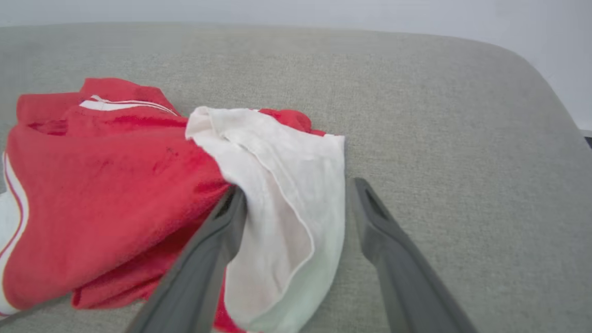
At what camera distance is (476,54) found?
32.2 centimetres

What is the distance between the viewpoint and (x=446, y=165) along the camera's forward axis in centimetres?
21.0

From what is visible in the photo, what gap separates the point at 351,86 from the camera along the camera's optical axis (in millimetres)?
268

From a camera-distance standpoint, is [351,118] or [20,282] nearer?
[20,282]

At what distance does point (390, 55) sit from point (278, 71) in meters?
0.14

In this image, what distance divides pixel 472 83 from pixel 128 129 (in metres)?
0.34

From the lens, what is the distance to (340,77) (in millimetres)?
277

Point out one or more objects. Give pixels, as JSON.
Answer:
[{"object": "garment", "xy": [111, 194]}, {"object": "bunched sleeve", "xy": [287, 194]}]

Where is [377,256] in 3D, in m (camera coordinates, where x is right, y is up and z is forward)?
(0.026, -0.029, 0.080)

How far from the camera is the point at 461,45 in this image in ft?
1.11

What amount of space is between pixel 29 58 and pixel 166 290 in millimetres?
464

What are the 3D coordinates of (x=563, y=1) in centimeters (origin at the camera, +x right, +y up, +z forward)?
(46.6, 28.8, 40.7)

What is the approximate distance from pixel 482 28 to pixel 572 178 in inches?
15.71

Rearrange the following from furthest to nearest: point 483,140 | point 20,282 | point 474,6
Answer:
point 474,6, point 483,140, point 20,282

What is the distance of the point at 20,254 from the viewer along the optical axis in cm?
13.8

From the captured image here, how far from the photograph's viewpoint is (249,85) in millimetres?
268

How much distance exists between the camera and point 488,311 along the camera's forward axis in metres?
0.15

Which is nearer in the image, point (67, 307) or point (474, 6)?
point (67, 307)
